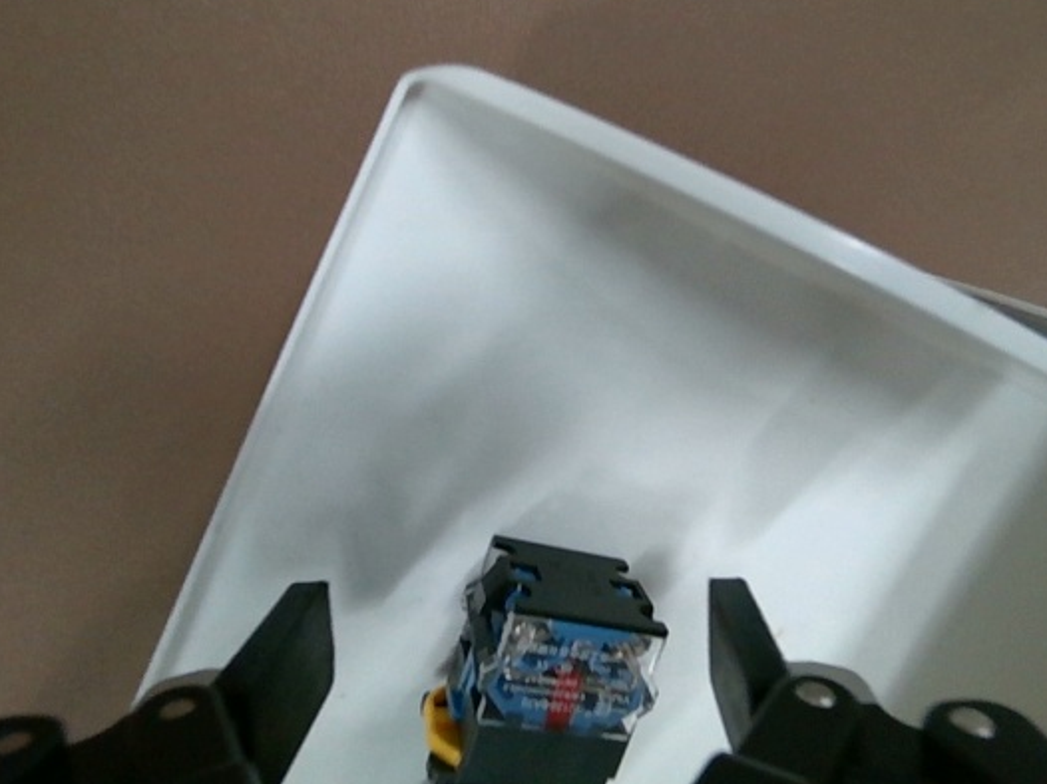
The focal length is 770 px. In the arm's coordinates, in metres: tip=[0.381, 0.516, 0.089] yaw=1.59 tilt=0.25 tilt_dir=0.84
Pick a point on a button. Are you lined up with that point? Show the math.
Button: at (564, 659)
Spot straight below the gripper: (519, 603)
Offset right in the picture: about 0.007 m
Offset up in the picture: about -0.003 m
Picture right, in the arm's axes = (cos(yaw), sin(yaw)) = (cos(1.59), sin(1.59)) = (-0.019, 1.000)
Picture up, in the arm's axes = (-sin(yaw), cos(yaw)) = (-1.000, -0.019)
Move = offset right * picture right + offset up * picture up = 0.007 * (-0.019, 1.000) + (-0.003) * (-1.000, -0.019) = (0.003, 0.007) m
Target = tip + move = (0.381, 0.516) + (0.003, 0.007) = (0.384, 0.523) m
Distance to move = sqrt(0.003^2 + 0.007^2) = 0.008 m
Lined up (within 0.02 m)? 0.008 < 0.02, so yes
